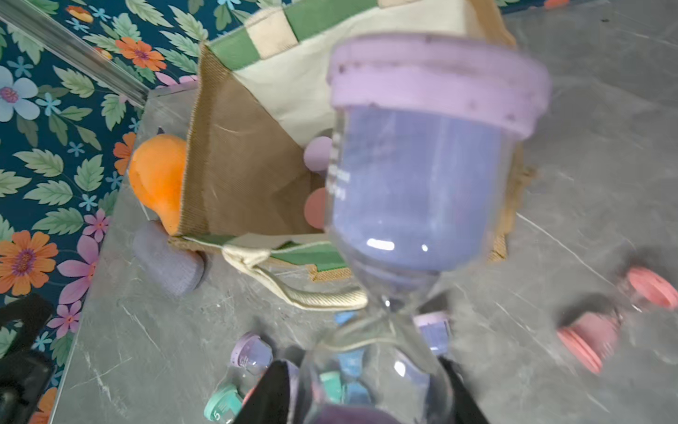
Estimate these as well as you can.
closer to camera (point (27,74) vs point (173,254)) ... point (173,254)
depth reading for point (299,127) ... 40.7 cm
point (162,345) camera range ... 50.9 cm
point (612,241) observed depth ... 33.5 cm
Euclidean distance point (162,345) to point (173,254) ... 13.6 cm
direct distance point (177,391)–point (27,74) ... 59.7 cm
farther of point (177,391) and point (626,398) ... point (177,391)
